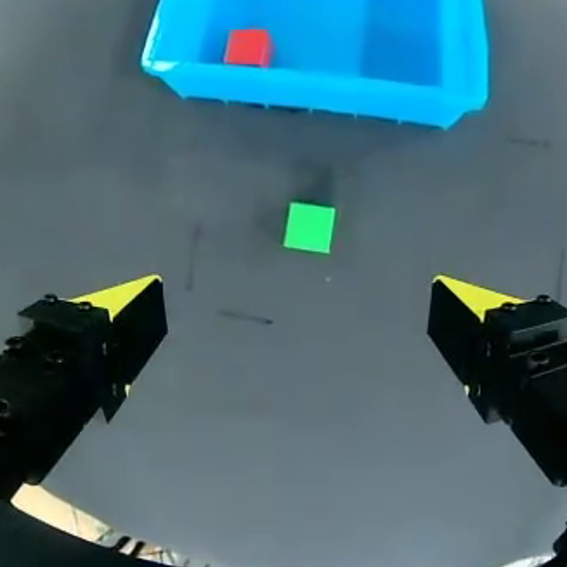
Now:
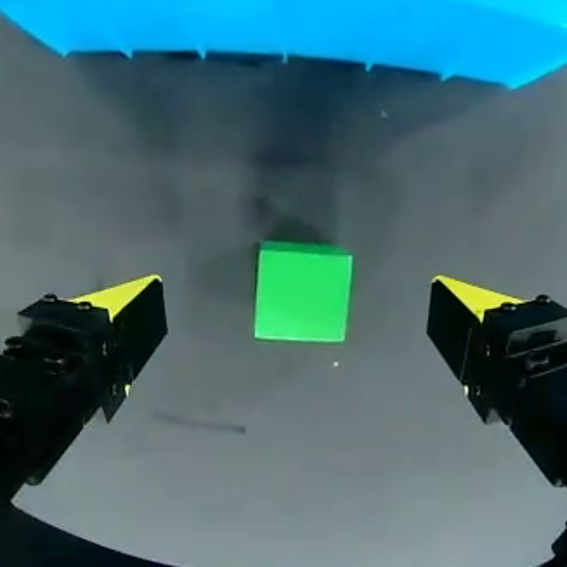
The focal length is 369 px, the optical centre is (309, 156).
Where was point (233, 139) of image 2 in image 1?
[281, 153]
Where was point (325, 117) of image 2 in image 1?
[330, 144]
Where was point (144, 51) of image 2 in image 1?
[233, 101]
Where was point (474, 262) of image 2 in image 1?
[411, 231]
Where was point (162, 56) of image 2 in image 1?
[242, 104]
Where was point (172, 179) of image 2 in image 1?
[247, 171]
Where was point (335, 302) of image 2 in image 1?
[324, 232]
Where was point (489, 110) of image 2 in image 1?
[428, 144]
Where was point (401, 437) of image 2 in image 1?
[364, 342]
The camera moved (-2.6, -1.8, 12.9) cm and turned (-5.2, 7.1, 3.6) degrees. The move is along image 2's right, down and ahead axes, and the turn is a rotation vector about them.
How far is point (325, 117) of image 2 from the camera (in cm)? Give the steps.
Same point in image 1: (330, 144)
Lens distortion: small
Corrected for the turn = (330, 144) rotated by (5.2, -7.1, -3.6) degrees = (282, 110)
Parallax in x = 282 - 325 = -43 px
Pixels from centre = 282 - 309 = -27 px
Depth = (focal length × move right - pixels from centre × move ahead) / parallax = (369 × (-2.6) - (-27) × 12.9) / (-43) = (-959.4 - (-348.3)) / (-43) = -611.1 / (-43) = 14.2 cm
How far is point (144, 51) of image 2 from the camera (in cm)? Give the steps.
Same point in image 1: (233, 101)
Lens distortion: too large to triangulate
Estimated depth ≈ 14.4 cm
